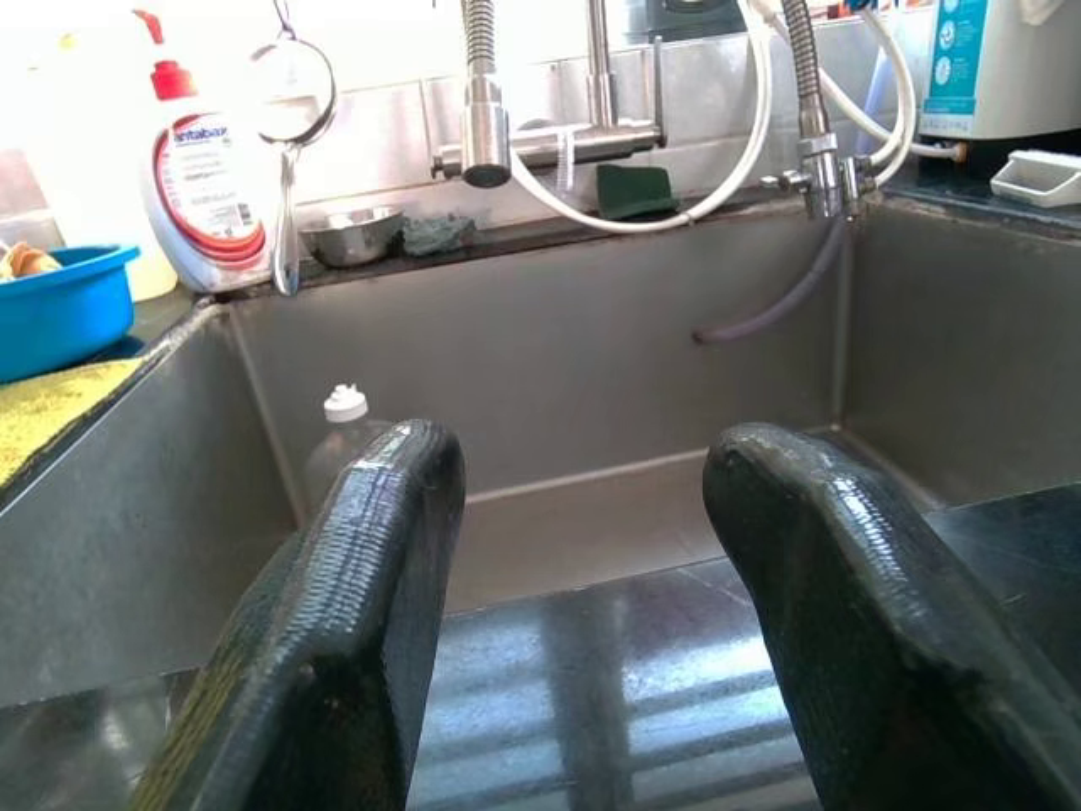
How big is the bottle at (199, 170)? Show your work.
Actual size ≈ 14.7 cm
Endpoints: (191, 77), (211, 291)
Size in pixels = √((211 - 191)² + (291 - 77)²) = 215 px
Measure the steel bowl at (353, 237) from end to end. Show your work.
Actual size ≈ 7.1 cm
Endpoints: (306, 245), (400, 231)
Size in pixels = √((400 - 306)² + (245 - 231)²) = 95 px
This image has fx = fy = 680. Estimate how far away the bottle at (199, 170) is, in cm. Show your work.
Depth = focal length × actual size / size in pixels = 680 × 14.7 / 215 = 46.5 cm
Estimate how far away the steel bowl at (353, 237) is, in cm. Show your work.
Depth = focal length × actual size / size in pixels = 680 × 7.1 / 95 = 50.8 cm
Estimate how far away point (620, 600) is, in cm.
13.5
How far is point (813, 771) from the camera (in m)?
0.07
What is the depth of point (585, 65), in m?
0.53
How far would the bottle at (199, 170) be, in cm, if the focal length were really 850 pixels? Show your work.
Depth = focal length × actual size / size in pixels = 850 × 14.7 / 215 = 58.1 cm
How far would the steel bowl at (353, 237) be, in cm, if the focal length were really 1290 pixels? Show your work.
Depth = focal length × actual size / size in pixels = 1290 × 7.1 / 95 = 96.4 cm
